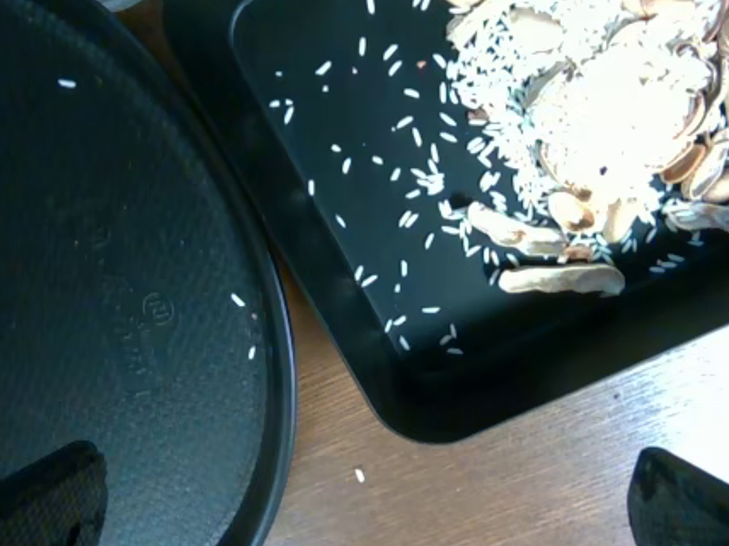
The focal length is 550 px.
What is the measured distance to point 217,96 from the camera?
194 millimetres

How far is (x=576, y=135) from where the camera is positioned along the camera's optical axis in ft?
0.661

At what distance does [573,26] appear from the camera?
19.6 cm

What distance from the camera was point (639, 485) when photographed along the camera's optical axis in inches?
3.63

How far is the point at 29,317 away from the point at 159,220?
0.256 ft

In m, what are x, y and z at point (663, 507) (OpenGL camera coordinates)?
(0.046, -0.036, -0.084)

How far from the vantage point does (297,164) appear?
8.57 inches

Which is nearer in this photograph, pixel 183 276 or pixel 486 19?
pixel 486 19

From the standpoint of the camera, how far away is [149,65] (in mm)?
205

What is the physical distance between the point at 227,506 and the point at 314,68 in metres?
0.197

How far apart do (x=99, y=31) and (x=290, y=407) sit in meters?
0.166

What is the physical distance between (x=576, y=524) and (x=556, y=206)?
0.146 metres

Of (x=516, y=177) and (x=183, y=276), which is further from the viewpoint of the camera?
(x=183, y=276)

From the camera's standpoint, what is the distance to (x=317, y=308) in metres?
0.192

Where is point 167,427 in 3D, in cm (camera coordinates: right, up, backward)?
(-8.9, -7.0, -25.0)

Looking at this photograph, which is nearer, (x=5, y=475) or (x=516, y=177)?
(x=516, y=177)

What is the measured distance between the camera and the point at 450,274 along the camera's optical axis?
223mm

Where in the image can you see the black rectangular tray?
(334, 221)

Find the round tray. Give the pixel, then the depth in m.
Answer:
(48,221), 0.232 m
